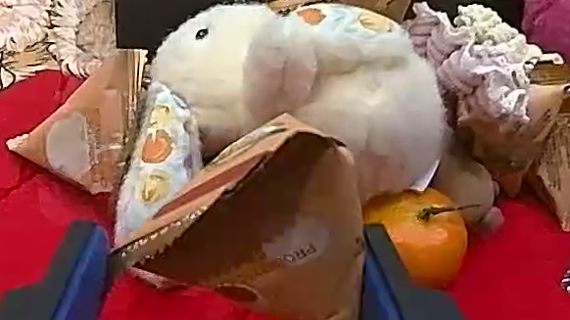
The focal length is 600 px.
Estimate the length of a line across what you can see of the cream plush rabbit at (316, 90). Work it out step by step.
Actual size ≈ 10.1 cm
Opposite edges: (161, 46), (445, 128)
Size in the image = √((445 − 161)² + (128 − 46)²) = 296 px
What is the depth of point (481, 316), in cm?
17.5
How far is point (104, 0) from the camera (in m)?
0.298
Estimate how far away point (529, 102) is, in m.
0.201
